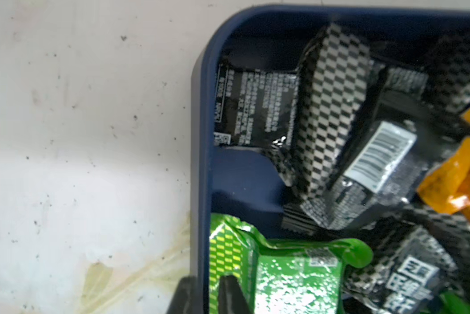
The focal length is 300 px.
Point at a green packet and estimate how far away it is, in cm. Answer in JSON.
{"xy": [286, 273], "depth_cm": 13.8}
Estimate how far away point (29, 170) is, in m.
0.14
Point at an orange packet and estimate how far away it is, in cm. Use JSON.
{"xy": [440, 193], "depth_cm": 13.0}
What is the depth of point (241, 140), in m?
0.13
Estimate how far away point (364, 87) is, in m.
0.12
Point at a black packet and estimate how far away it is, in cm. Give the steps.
Pixel: (393, 288)
Edges: (348, 313), (430, 234)
Apparent span = √((430 - 348)² + (313 - 234)²) = 114 px
Real span ≈ 5.4 cm
Depth = focal length · real span / apparent span = 300 · 5.4 / 114 = 14.2 cm
